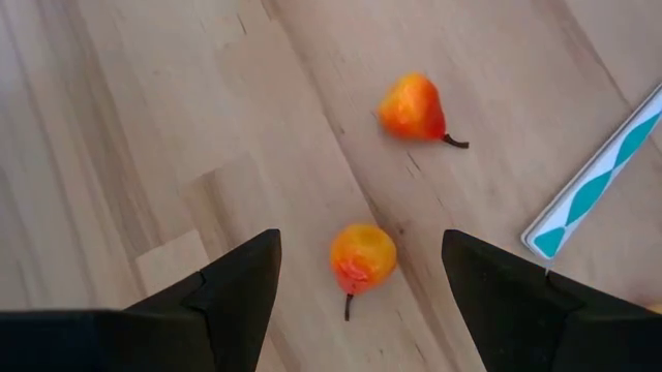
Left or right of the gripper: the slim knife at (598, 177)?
From what I can see, right.
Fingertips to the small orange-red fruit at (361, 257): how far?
0.041 meters.
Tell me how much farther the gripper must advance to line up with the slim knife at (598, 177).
Still 0.049 meters.
